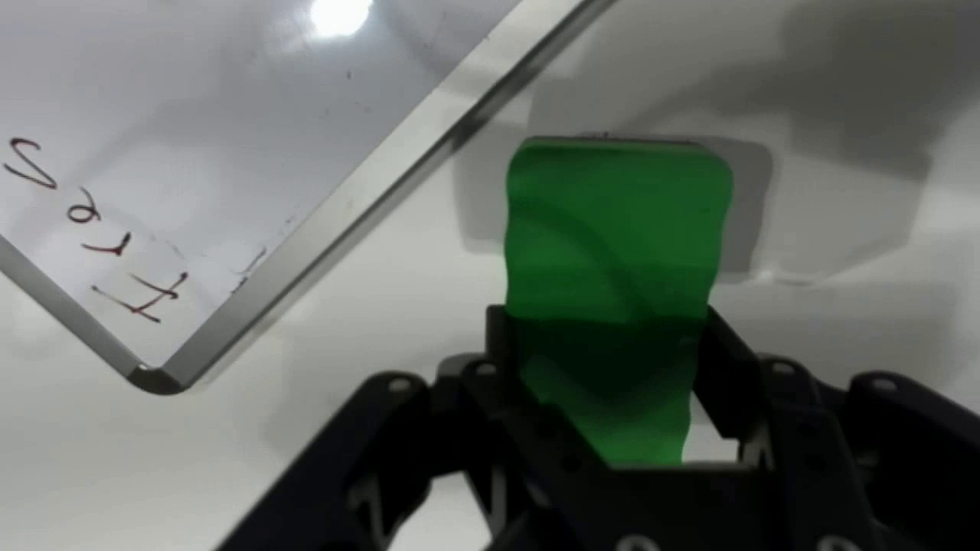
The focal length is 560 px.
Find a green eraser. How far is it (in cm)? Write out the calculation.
Location: (617, 201)
Edge pixels: (507, 297), (706, 307)
Apparent size = √((706 − 507)² + (307 − 297)²) = 199 px
Actual size ≈ 5.1 cm
Distance = focal length × actual size ÷ apparent size = 560 × 5.1 ÷ 199 = 14.4 cm
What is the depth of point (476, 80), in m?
0.171
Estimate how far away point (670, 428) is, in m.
0.155
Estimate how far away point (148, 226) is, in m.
0.211
